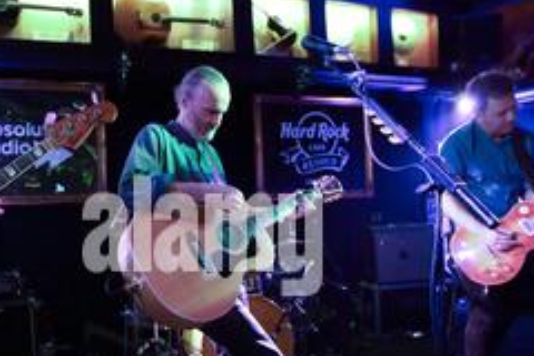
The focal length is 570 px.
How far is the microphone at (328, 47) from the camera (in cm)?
203.7
